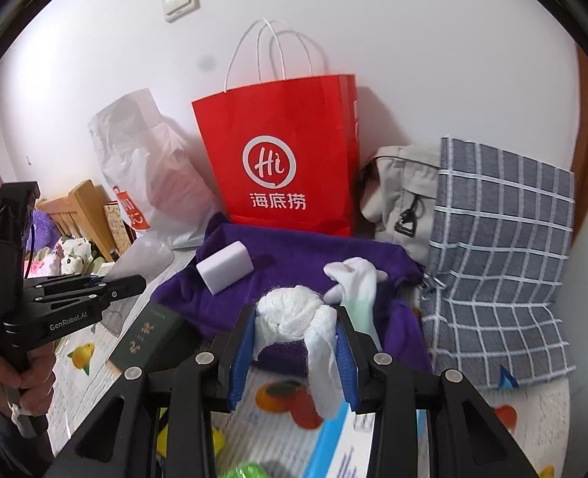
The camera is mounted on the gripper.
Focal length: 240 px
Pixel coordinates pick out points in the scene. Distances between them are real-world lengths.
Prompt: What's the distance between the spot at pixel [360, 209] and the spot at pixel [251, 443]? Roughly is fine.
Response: 370 mm

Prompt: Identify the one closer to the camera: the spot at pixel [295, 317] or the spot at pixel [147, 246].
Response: the spot at pixel [295, 317]

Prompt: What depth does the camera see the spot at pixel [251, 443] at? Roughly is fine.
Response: 191 mm

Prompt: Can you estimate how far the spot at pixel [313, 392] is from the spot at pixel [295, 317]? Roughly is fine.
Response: 39 mm

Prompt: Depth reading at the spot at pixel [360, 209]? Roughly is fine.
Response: 390 mm

